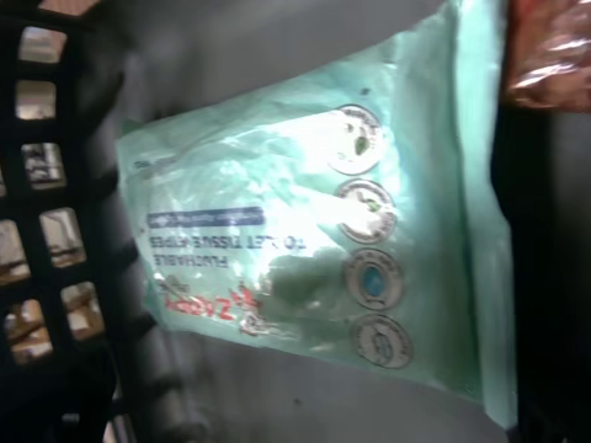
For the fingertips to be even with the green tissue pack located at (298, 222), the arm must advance 1.6 centimeters.
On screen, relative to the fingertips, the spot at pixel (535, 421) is lower.
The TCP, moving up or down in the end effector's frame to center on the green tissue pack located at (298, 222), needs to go 3.0 centimeters up.
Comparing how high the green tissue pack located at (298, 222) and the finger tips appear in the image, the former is higher.
